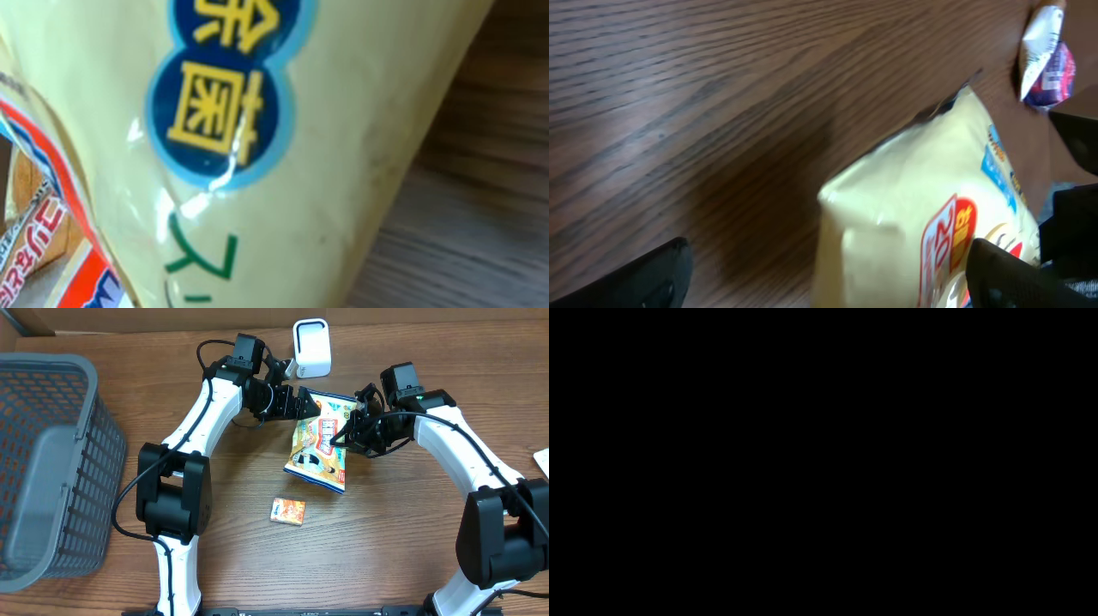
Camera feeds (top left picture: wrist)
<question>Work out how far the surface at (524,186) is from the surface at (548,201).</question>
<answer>~0.7 centimetres</answer>
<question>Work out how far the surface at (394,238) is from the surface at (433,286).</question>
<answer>~2.2 centimetres</answer>
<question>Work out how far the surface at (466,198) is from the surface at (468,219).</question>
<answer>~0.8 centimetres</answer>
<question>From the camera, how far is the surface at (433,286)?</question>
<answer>Looks like 20.0 centimetres.</answer>
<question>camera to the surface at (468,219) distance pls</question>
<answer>It's 18.3 centimetres away.</answer>
